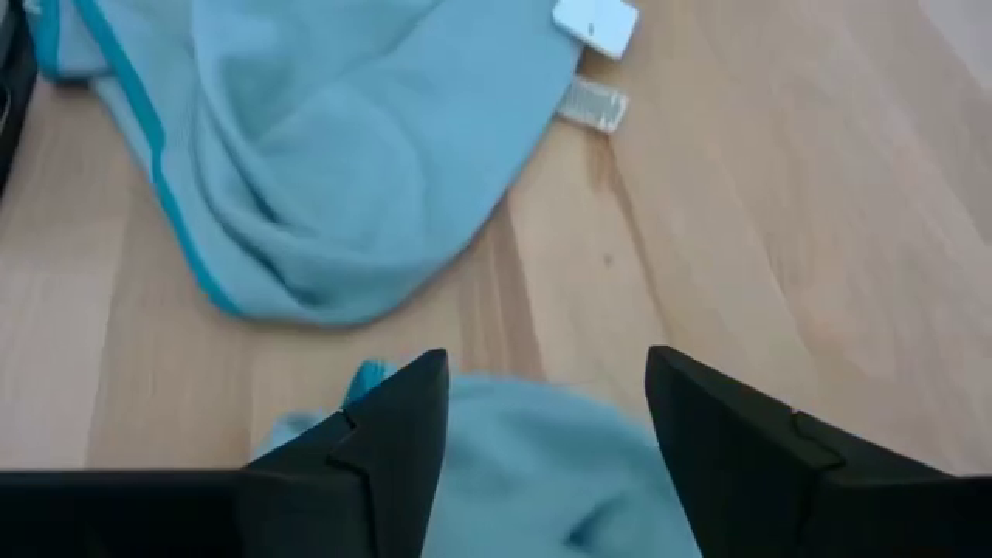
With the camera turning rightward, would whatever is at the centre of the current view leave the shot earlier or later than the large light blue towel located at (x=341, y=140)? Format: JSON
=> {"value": "later"}
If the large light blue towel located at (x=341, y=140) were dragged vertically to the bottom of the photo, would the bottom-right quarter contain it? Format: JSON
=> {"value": "no"}
